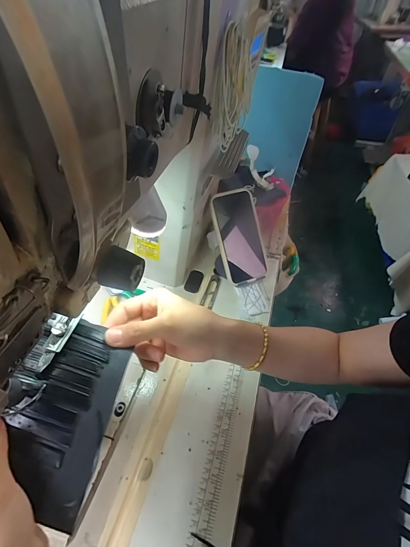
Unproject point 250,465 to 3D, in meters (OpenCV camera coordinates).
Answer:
(0.080, 0.338, 0.500)

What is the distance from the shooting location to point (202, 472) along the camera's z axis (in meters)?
0.345

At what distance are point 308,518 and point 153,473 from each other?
0.175 meters

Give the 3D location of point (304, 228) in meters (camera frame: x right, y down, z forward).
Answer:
(0.654, -0.295, 1.872)

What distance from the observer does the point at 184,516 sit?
1.038 feet

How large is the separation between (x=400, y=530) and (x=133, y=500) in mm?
265

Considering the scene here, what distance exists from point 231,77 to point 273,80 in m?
0.359

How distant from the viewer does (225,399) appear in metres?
0.401

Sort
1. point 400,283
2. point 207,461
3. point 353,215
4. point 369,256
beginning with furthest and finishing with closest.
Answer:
point 353,215 > point 369,256 > point 400,283 > point 207,461

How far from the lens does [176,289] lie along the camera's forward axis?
52.1 cm

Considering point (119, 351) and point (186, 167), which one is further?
point (186, 167)

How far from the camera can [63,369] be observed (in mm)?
231

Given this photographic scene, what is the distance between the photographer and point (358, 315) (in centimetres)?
141.9

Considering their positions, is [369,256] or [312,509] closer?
[312,509]

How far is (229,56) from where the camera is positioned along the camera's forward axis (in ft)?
0.843

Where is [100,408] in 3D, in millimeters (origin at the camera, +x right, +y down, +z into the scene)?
(-82, 106, 224)

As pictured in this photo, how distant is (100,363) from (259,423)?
0.396 m

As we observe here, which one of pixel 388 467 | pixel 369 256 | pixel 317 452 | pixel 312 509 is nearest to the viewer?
pixel 388 467

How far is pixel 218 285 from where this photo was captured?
0.538 m

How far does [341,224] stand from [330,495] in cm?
189.7

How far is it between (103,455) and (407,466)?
0.312 metres

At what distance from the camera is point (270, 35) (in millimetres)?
1810

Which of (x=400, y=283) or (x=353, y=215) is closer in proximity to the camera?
(x=400, y=283)
